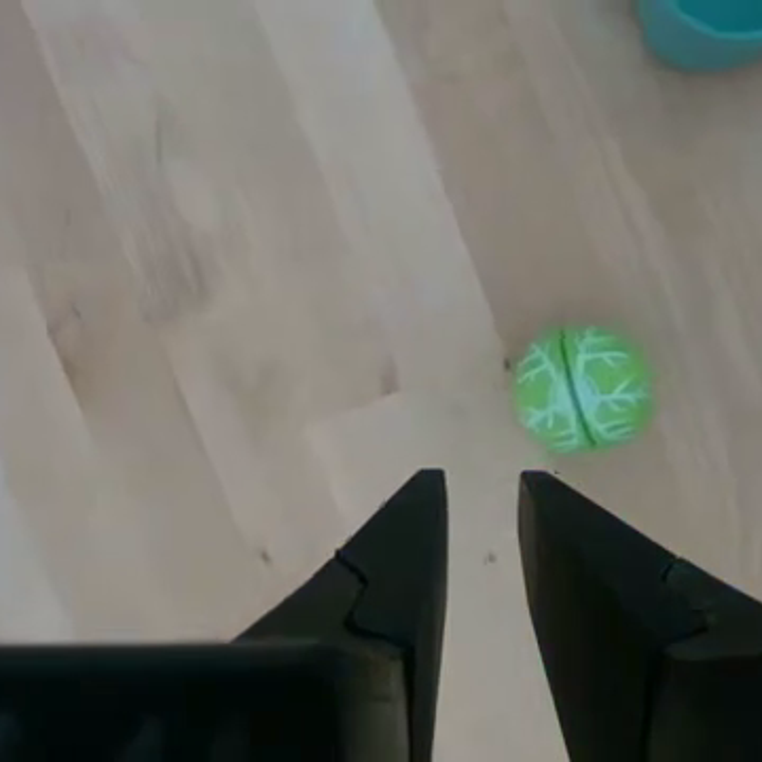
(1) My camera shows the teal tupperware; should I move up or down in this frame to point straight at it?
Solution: up
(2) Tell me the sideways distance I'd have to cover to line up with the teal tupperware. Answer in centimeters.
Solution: 7.8 right
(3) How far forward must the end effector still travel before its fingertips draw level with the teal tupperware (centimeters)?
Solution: 14.2
